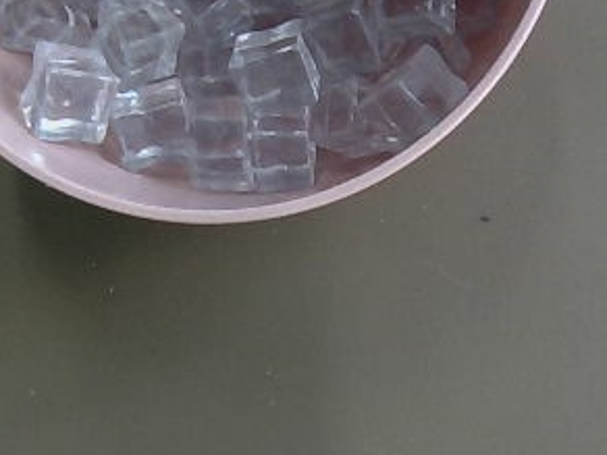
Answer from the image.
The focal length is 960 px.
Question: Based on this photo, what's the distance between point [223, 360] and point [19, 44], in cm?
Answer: About 12.9 cm.

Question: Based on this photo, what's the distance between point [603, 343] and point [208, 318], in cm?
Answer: About 14.7 cm.

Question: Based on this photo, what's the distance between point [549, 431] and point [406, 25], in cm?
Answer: About 15.4 cm.

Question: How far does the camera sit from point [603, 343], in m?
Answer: About 0.342 m.

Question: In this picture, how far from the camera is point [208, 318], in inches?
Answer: About 14.4 in.

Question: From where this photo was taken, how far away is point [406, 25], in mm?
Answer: About 297 mm.

